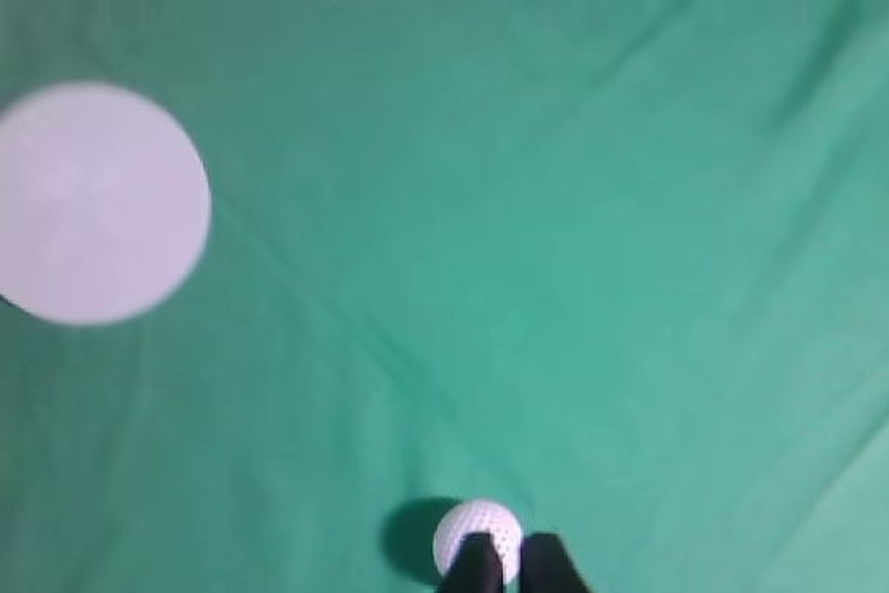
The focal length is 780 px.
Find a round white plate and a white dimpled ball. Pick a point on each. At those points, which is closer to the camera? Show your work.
Round white plate: pixel (103, 201), depth ≈ 41.8 cm
White dimpled ball: pixel (473, 516), depth ≈ 34.7 cm
Compare the depths: 34.7 < 41.8
Closer: white dimpled ball
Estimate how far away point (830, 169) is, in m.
0.428
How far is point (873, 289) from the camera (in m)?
0.413
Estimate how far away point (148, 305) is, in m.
0.409
